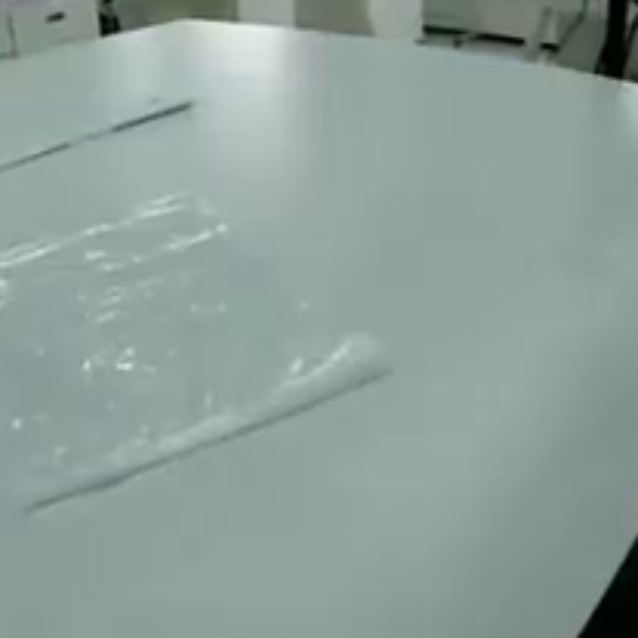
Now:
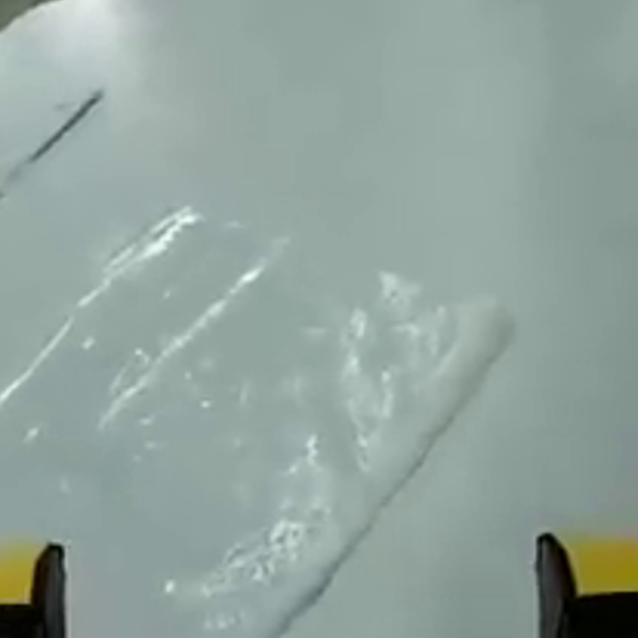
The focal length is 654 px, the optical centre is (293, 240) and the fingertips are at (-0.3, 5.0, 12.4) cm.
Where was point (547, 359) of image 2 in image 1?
[400, 405]
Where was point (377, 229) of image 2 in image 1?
[332, 267]
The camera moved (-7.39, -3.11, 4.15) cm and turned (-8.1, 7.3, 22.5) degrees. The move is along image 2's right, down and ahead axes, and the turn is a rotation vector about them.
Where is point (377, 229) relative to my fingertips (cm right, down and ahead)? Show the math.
Match in image 1: (332, 267)
Lens distortion: small
Without the rotation = (332, 267) rotated by (8.1, -7.3, -22.5) degrees = (240, 176)
Parallax in x = 240 − 377 = -137 px
Pixels from centre = 240 − 293 = -53 px
Depth = (focal length × move right − pixels from centre × move ahead) / parallax = (654 × (-7.39) − (-53) × 4.15) / (-137) = (-4833.06 − (-219.95)) / (-137) = -4613.11 / (-137) = 33.7 cm
Right of the camera = (x − centre x) × depth / focal length = (377 − 293) × 33.7 / 654 = 4.3 cm
Down from the camera = (y − centre y) × depth / focal length = (229 − 240) × 33.7 / 654 = -0.6 cm
From the fingertips = (right, down, depth) − fingertips = (4.3, -0.6, 33.7) − (-0.3, 5.0, 12.4) = (4.6, -5.6, 21.3) cm
Would the fingertips close on that exact spot? no
